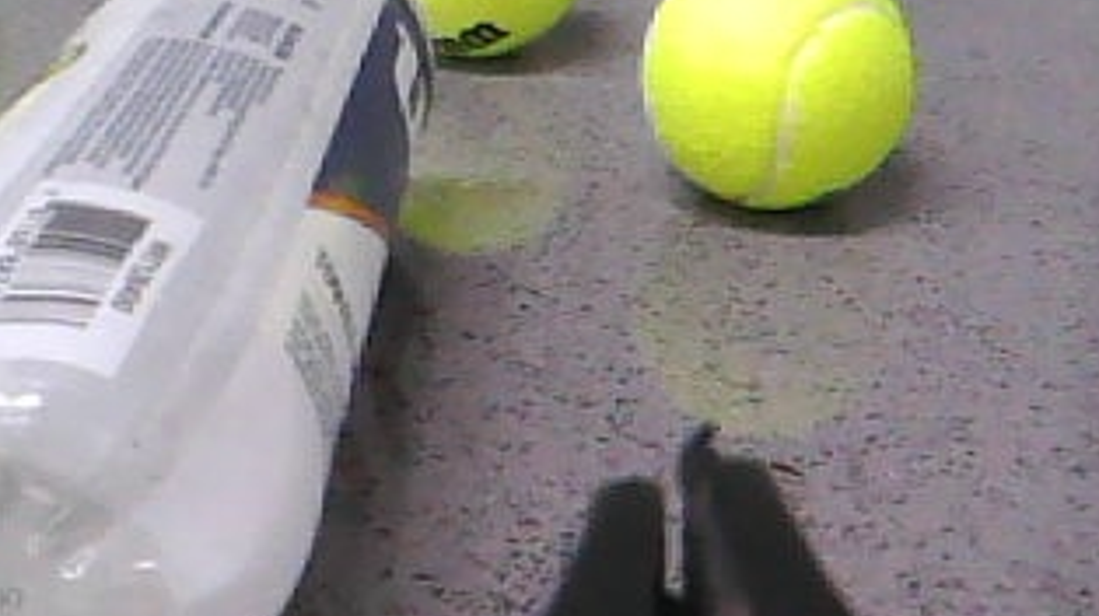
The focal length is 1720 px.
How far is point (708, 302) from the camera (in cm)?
38.0
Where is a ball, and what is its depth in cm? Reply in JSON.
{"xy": [778, 54], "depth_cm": 39.5}
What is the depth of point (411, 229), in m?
0.41
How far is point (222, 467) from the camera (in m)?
0.22
